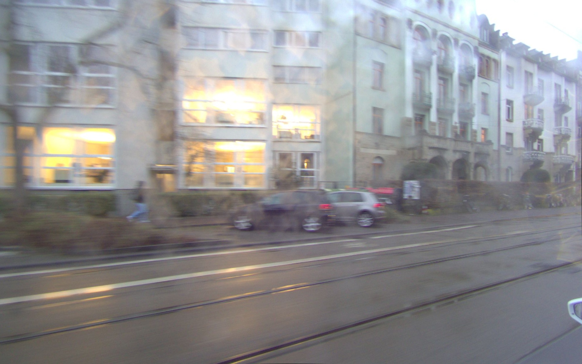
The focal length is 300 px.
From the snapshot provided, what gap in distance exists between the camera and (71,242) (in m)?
6.83

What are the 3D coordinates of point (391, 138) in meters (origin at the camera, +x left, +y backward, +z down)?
(-7.83, -23.71, -3.46)

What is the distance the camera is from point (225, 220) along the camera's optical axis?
13.2 meters

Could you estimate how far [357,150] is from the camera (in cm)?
2196

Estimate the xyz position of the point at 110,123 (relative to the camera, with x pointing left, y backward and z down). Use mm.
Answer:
(8725, -14260, -2781)

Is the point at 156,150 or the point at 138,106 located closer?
the point at 138,106

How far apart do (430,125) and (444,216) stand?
12.6 meters

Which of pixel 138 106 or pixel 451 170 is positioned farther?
pixel 451 170

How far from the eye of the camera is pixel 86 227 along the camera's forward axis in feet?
24.0

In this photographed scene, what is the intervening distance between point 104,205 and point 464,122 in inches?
1170

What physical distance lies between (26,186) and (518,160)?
41444 millimetres

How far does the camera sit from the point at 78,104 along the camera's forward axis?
14.1 metres

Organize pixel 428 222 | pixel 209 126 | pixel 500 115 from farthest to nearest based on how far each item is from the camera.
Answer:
pixel 500 115 → pixel 209 126 → pixel 428 222

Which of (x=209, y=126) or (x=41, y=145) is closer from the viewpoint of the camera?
(x=41, y=145)

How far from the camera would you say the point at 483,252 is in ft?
22.7

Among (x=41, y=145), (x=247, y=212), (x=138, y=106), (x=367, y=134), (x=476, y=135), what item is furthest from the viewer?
(x=476, y=135)

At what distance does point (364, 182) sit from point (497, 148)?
19149mm

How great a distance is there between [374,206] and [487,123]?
26.3 m

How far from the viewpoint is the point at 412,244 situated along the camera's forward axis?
783cm

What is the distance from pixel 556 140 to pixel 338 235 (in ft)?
146

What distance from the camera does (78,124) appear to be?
14129 mm

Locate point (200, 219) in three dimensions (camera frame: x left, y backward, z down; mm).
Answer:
(4438, -14293, 1603)

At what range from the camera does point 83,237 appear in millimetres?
7068
